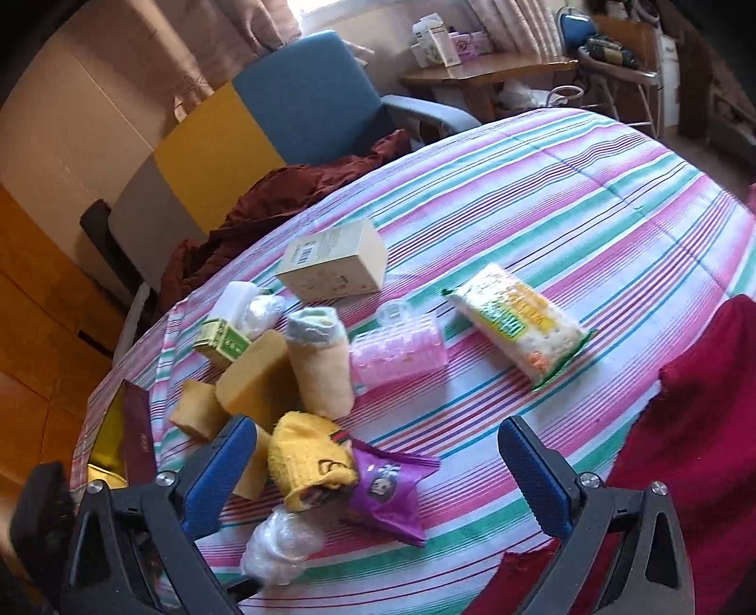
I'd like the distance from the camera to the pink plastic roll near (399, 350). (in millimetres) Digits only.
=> 188
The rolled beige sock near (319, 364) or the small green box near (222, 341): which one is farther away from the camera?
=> small green box
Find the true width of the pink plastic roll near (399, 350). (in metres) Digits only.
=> 0.063
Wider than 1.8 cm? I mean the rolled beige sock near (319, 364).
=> Yep.
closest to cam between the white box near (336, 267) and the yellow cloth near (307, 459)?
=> yellow cloth
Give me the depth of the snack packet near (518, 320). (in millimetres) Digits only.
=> 174
